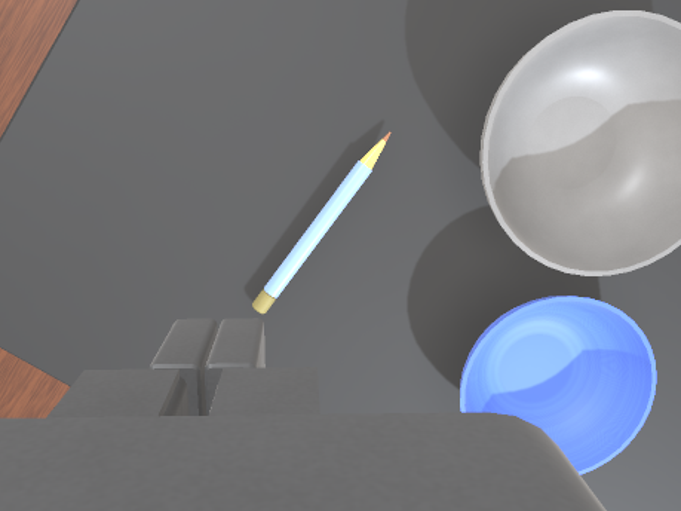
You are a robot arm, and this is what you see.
- What's the camera depth reading for the pen seen at (318, 228)?
- 16.8 inches
- Find the depth of the bowl seen at (610, 143).
- 17.3 inches
- From this vantage point, how far off is pixel (34, 140)?
- 16.0 inches
- Please tell me the depth of pixel (447, 43) as seen from the camera.
- 16.5 inches
- Depth reading at pixel (546, 69)?
- 16.3 inches
